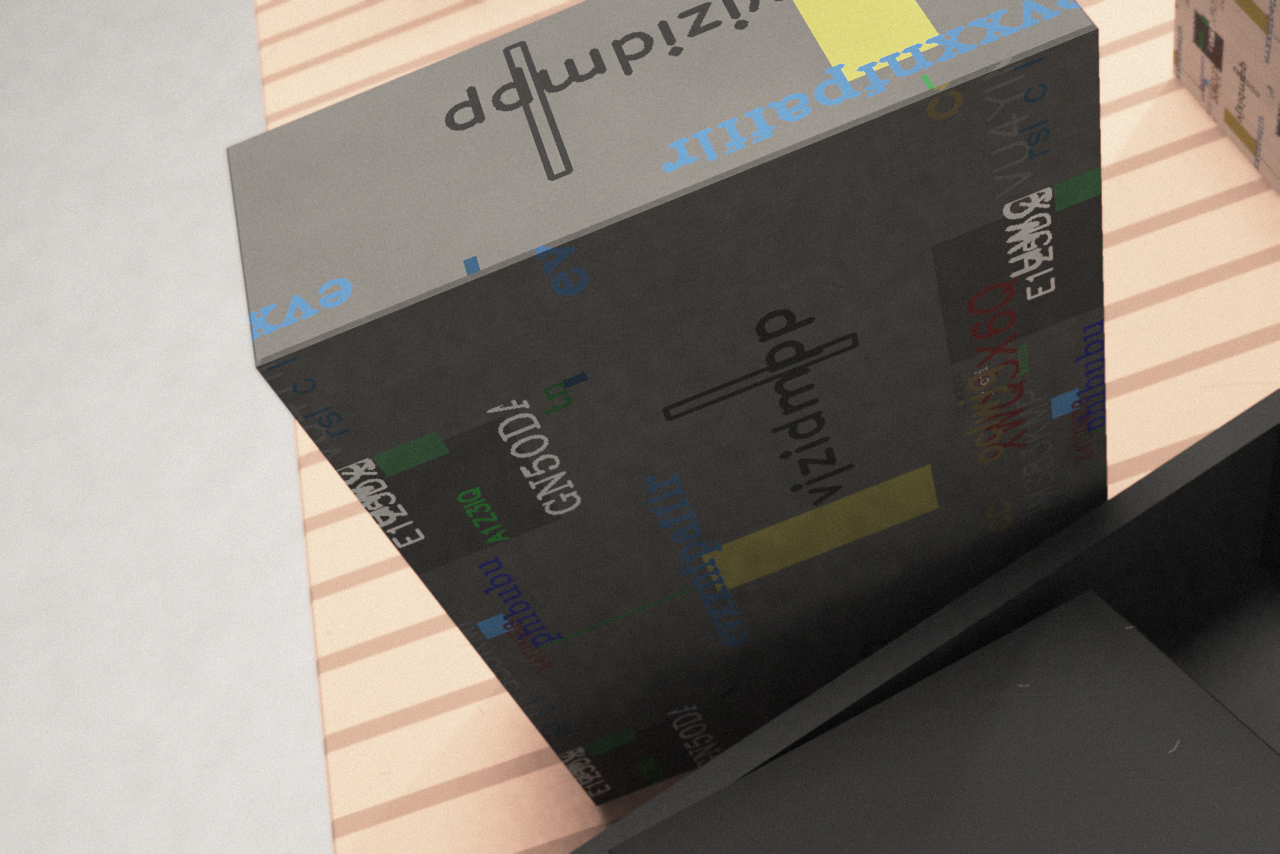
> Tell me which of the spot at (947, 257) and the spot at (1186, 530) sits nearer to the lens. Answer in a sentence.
Depth-wise, of the spot at (947, 257) and the spot at (1186, 530), the nearer is the spot at (947, 257).
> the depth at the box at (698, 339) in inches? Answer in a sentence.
Measured from the camera, the box at (698, 339) is 11.5 inches away.
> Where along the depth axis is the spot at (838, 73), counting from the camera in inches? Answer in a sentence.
Measured from the camera, the spot at (838, 73) is 10.6 inches away.
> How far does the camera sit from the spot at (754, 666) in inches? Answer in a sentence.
The depth of the spot at (754, 666) is 15.7 inches.
